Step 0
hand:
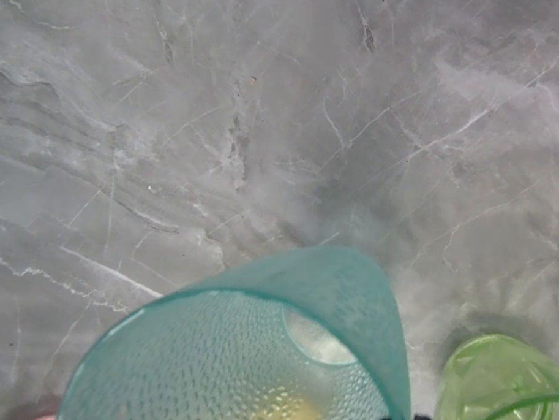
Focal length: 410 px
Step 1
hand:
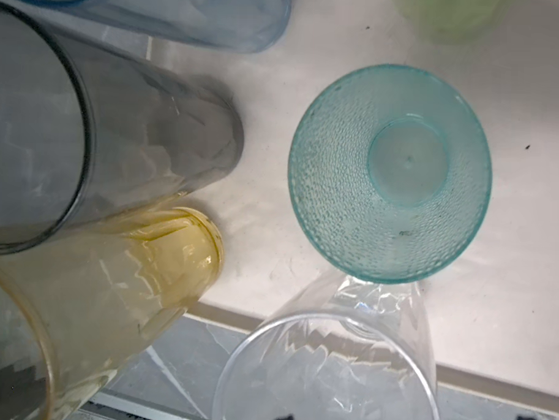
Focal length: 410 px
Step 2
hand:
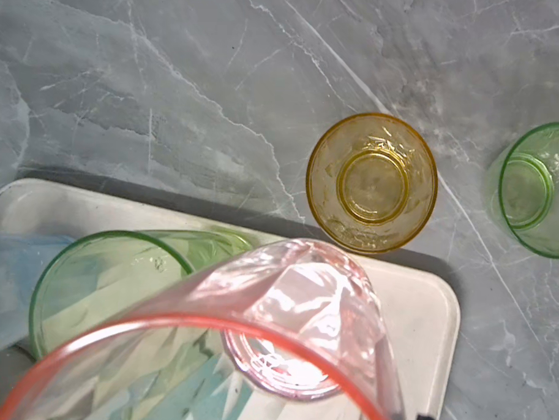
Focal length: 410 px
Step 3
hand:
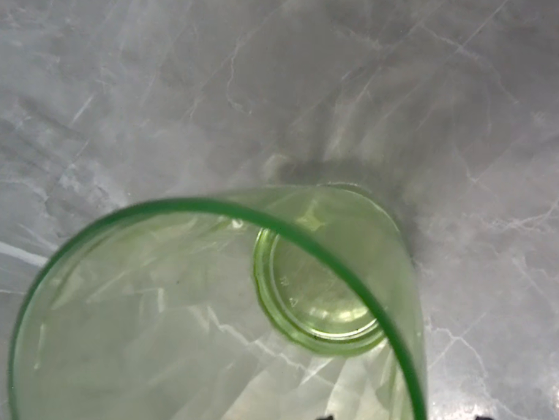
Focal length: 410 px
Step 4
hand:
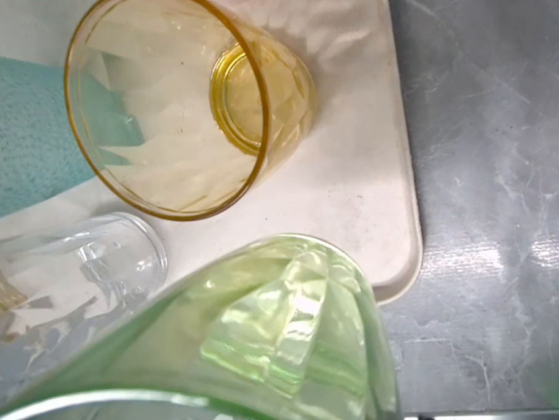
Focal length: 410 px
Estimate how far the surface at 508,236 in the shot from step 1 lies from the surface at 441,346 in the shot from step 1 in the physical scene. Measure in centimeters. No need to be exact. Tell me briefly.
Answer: approx 9 cm
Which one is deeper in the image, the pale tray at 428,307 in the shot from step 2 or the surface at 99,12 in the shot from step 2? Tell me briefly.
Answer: The surface at 99,12 in the shot from step 2 is further.
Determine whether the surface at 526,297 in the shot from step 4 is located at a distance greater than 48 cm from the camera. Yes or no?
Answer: no
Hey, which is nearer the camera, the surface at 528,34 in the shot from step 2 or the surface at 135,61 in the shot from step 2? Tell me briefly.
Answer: Should be the surface at 528,34 in the shot from step 2.
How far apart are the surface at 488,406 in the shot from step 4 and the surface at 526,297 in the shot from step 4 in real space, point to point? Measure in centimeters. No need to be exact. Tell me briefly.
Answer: About 8 cm.
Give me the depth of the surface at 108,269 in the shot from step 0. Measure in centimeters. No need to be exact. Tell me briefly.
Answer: Its depth is about 26 cm.
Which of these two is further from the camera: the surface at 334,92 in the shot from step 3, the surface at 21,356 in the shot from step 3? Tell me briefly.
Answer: I think the surface at 334,92 in the shot from step 3.
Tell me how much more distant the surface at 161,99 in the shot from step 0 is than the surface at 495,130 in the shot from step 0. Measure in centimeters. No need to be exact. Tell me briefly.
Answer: I'd say 5 cm.
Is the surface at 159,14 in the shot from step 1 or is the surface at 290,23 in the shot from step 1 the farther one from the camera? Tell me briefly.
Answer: The surface at 290,23 in the shot from step 1 is deeper.
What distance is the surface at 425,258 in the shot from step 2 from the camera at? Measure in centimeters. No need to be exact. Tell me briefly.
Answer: It's 33 cm away.
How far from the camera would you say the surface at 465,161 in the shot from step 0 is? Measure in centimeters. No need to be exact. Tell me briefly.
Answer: 20 cm.
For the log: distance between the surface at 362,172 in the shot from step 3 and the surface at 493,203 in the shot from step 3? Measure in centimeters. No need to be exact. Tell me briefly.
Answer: Best guess: 5 cm.
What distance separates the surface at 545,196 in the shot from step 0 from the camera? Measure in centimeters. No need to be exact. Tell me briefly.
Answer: 19 cm, roughly.
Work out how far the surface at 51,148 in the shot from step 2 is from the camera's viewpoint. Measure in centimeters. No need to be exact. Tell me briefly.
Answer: 40 cm or so.
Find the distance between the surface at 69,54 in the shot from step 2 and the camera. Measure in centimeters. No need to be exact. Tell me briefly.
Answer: Its depth is about 40 cm.
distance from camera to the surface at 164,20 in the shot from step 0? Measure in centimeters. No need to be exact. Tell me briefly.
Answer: It's about 24 cm away.
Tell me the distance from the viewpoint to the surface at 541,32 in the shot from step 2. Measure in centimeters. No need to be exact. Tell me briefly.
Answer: 31 cm from the camera.
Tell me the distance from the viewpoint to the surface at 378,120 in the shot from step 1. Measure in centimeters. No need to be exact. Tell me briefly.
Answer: Around 15 cm.
